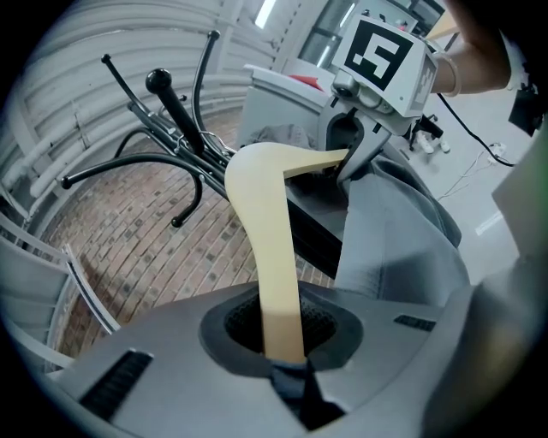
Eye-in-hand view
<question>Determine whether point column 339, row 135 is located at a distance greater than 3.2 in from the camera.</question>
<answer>yes</answer>
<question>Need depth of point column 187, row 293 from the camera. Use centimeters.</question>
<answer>42.5 cm</answer>
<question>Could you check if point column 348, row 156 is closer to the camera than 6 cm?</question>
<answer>no</answer>
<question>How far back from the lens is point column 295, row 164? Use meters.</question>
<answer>0.123 m</answer>
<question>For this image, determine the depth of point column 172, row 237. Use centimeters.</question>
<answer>50.7 cm</answer>
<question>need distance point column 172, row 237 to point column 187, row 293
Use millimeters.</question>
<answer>265 mm</answer>
